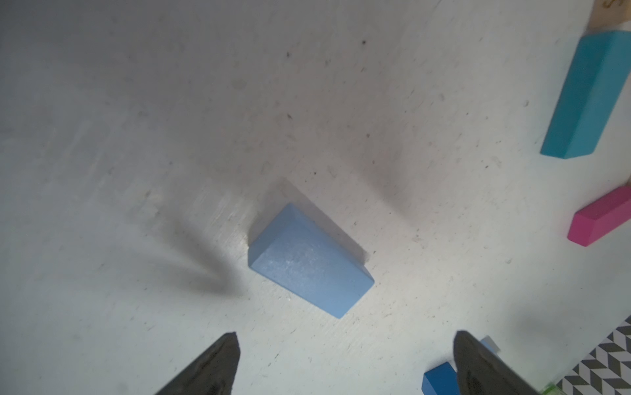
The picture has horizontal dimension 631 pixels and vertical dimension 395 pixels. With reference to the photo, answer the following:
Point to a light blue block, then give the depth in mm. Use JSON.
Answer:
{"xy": [307, 263], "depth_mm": 106}

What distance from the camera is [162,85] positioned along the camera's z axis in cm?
7.2

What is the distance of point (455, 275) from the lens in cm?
17.7

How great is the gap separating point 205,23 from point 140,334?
0.127 metres

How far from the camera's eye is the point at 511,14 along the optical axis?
0.342 ft

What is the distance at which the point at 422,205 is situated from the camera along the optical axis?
0.134 metres

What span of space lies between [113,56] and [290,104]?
5.4 centimetres

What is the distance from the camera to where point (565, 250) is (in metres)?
0.236

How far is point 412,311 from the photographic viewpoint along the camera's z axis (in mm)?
176

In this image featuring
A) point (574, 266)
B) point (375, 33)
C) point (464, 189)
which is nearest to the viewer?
point (375, 33)

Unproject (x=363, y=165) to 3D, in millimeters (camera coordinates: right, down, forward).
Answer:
(19, -18, 108)

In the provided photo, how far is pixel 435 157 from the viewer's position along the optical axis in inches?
4.83

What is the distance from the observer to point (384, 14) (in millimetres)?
85

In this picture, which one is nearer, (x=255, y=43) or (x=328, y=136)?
(x=255, y=43)

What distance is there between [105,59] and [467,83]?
0.474ft

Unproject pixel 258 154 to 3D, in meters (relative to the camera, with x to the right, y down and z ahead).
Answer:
(-0.027, -0.019, 0.090)

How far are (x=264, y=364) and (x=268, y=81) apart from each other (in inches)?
5.97

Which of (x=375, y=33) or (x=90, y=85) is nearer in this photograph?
(x=90, y=85)
